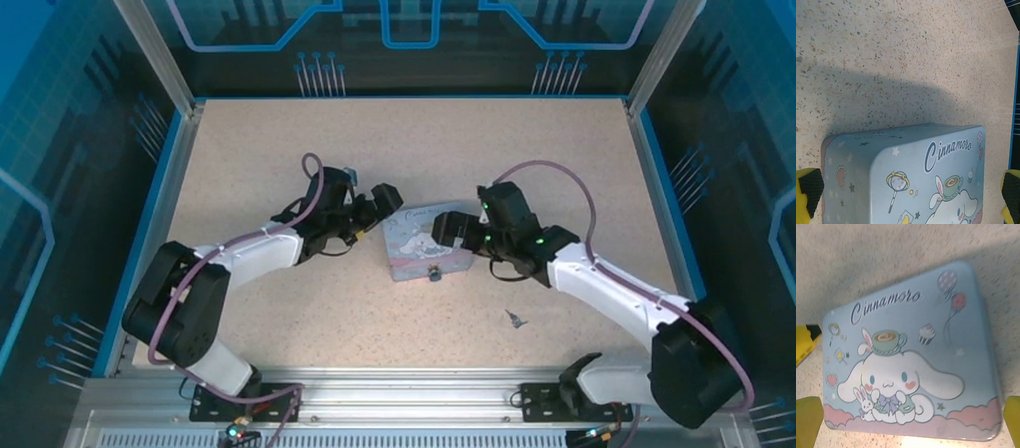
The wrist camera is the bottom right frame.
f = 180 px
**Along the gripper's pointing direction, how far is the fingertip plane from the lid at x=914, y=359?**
2.2 inches

